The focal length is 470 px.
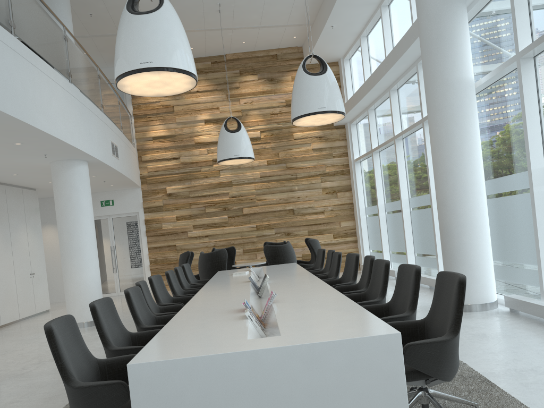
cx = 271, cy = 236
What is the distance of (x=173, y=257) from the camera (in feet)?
45.4

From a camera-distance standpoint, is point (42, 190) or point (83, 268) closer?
point (83, 268)

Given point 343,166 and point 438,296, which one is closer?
point 438,296

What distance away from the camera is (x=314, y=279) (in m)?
5.73

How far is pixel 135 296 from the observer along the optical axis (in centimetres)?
465

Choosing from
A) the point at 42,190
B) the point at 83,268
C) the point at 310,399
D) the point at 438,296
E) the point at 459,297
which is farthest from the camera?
the point at 42,190

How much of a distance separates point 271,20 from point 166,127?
427cm

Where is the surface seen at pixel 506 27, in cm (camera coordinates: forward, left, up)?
(616, -306, 274)

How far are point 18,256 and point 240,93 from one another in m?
7.38

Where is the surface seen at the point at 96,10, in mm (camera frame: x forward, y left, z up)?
(10498, 3912, 5030)

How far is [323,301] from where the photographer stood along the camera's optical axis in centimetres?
397

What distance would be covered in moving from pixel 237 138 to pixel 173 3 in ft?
11.0

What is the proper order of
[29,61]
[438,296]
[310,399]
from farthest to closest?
[29,61] > [438,296] > [310,399]

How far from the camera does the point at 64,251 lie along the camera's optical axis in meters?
8.67

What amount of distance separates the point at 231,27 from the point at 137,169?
4653mm

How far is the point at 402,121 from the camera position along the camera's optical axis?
1030 cm

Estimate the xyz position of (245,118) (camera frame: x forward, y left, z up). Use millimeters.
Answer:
(13814, 787, 3473)

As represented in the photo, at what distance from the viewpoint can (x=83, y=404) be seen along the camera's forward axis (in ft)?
8.76

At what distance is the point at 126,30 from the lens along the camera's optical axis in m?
4.77

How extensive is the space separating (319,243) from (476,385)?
731 centimetres

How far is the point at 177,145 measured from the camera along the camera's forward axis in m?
13.8

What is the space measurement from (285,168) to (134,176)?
428 cm

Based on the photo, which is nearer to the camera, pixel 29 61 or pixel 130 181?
pixel 29 61
